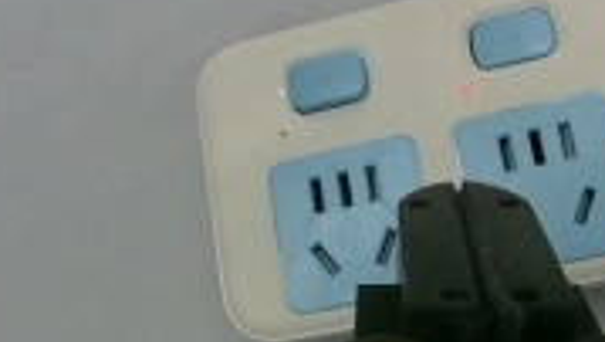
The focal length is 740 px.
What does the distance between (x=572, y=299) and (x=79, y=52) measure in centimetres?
18.3

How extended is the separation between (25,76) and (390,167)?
127mm

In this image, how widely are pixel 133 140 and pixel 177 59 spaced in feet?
0.086

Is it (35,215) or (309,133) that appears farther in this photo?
(35,215)

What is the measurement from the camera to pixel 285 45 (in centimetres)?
17.3

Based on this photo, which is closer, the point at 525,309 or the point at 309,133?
the point at 525,309

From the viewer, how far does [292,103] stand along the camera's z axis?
16.8 cm

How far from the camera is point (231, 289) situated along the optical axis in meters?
0.164

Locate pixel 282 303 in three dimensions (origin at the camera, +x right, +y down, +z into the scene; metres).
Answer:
(-0.004, 0.029, 0.160)

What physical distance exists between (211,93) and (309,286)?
0.052 metres

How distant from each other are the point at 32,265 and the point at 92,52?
0.209 ft

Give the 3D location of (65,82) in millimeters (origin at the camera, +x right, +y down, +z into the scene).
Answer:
(-68, -26, 226)

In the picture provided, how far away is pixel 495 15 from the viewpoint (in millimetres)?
158

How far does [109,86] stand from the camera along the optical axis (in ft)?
0.725

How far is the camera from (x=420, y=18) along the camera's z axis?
163 mm

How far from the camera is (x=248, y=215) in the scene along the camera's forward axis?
16.6 centimetres

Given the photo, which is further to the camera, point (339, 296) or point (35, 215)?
point (35, 215)

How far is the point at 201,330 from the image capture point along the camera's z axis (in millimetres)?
197

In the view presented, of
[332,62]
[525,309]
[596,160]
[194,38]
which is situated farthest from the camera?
[194,38]

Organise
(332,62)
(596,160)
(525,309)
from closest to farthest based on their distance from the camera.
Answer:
1. (525,309)
2. (596,160)
3. (332,62)

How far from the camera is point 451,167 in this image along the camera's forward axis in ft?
0.506

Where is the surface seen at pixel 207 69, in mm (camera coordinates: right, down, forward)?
(-22, -24, 178)
